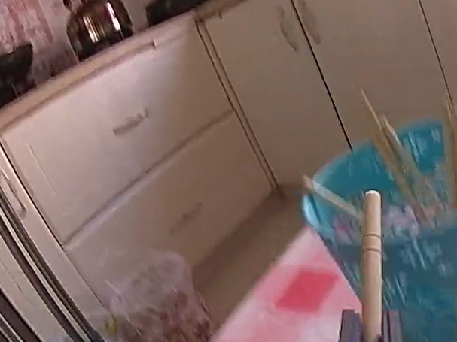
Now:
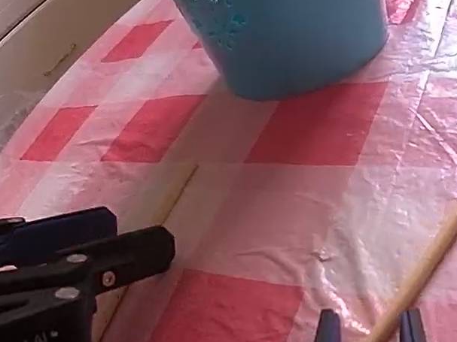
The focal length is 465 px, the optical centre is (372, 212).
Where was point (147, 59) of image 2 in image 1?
[323, 319]
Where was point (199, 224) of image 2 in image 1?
out of view
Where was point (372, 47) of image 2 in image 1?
out of view
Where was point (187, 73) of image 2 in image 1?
out of view
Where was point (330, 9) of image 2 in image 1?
out of view
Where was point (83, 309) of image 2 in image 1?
moved
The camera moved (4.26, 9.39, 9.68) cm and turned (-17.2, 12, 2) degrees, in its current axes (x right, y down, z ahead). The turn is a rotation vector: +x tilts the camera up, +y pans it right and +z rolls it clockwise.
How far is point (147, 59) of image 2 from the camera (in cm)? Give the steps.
Same point in image 1: (323, 319)
Lens distortion: too large to triangulate
Estimated depth ≈ 31.1 cm
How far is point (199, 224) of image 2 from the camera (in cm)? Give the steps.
Same point in image 1: out of view, so can't triangulate
Estimated depth ≈ 18.3 cm
